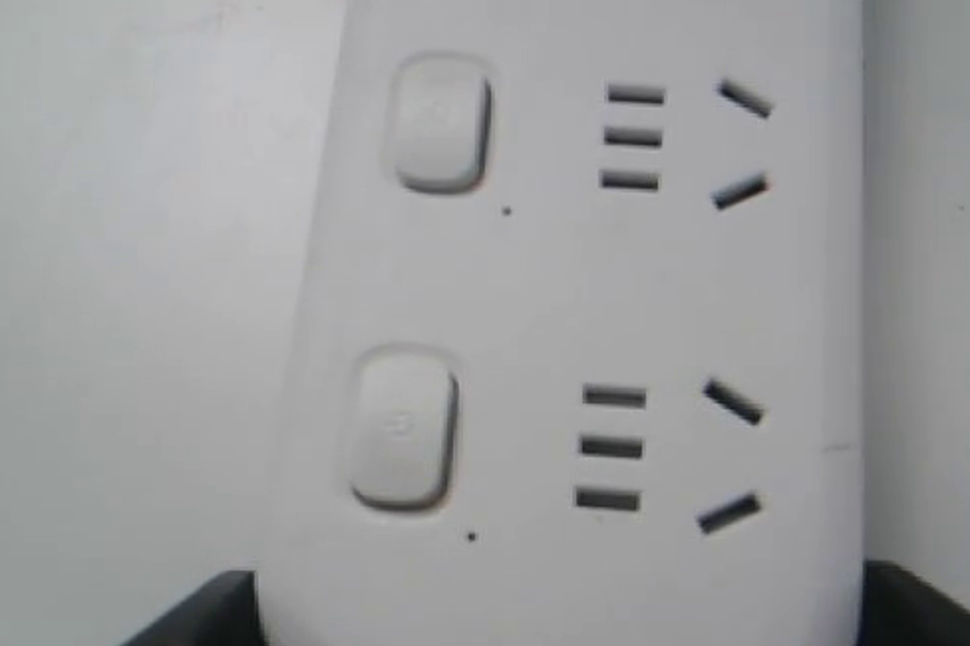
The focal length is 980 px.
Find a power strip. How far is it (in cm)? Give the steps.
Location: (565, 501)
Opposite edges: (293, 362), (857, 362)
Size in the image = 857 - 293 = 564 px
Actual size ≈ 6.3 cm
Distance from the camera = focal length · actual size / size in the image = 980 · 6.3 / 564 = 10.9 cm
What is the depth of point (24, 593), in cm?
14.1
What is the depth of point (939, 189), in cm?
15.9
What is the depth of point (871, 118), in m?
0.163
